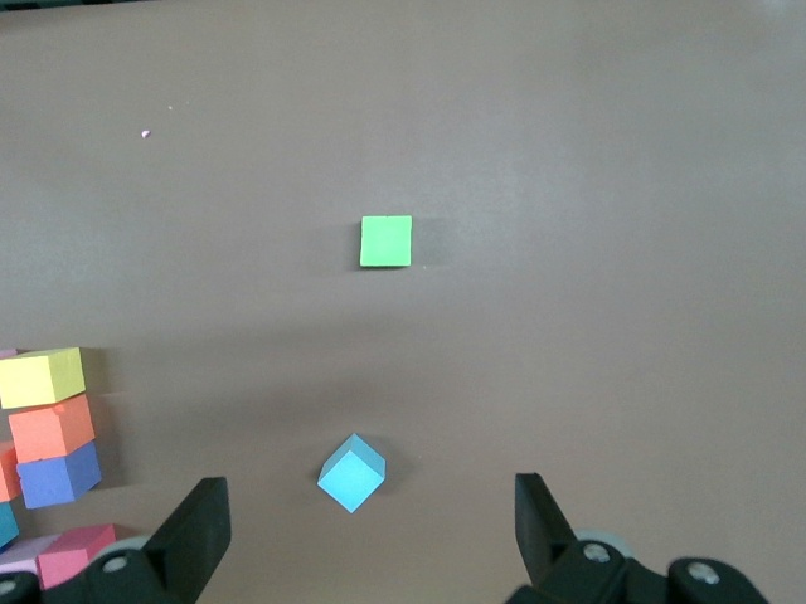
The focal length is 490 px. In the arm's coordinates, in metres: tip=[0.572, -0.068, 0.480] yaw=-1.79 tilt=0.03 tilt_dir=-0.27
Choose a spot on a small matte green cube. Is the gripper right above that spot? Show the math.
Small matte green cube: pixel (384, 233)
Going straight down, the gripper lands at: (393, 319)
Error right in the image ≈ -0.008 m
Error up in the image ≈ 0.109 m
Image right, in the arm's axes = (cos(yaw), sin(yaw)) = (cos(-1.79), sin(-1.79)) = (-0.217, -0.976)
Image up, in the arm's axes = (-sin(yaw), cos(yaw)) = (0.976, -0.217)
Move = error right * image right + error up * image up = -0.008 * (-0.217, -0.976) + 0.109 * (0.976, -0.217) = (0.108, -0.016) m
New position = tip + move = (0.572, -0.068) + (0.108, -0.016) = (0.680, -0.084) m
Distance to move = sqrt(0.108^2 + (-0.016)^2) = 0.109 m
Lined up (within 0.02 m)? 0.109 >= 0.02, so no
